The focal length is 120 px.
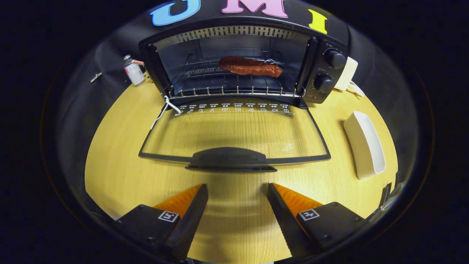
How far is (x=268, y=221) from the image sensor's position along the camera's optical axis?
0.117 metres

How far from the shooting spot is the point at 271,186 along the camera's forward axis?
0.430ft

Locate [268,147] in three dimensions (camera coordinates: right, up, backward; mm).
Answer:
(51, -27, -183)

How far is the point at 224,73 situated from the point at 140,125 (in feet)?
0.792

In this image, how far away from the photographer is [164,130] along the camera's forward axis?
21.3 cm

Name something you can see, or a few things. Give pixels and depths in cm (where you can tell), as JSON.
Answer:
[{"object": "white plug block", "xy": [347, 74]}, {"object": "wooden table", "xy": [116, 166]}, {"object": "dark handle", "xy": [230, 160]}, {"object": "white cord", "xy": [164, 109]}, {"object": "small can", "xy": [134, 70]}, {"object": "black toaster oven", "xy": [322, 68], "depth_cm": 13.2}]

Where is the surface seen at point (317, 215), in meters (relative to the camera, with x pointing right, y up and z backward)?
(0.059, -0.067, -0.052)

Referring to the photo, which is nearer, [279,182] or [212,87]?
[279,182]

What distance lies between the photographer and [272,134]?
0.645ft

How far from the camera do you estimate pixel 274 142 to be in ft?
0.615

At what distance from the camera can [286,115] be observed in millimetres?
218

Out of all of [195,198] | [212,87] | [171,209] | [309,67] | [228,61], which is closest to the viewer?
[171,209]

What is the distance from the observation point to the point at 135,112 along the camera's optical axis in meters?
0.259

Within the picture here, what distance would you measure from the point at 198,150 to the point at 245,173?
0.269 feet

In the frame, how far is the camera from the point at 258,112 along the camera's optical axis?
0.224 meters

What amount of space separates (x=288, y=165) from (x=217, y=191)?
0.112 meters

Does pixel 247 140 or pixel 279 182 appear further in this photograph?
pixel 247 140

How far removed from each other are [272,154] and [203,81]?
0.227 metres
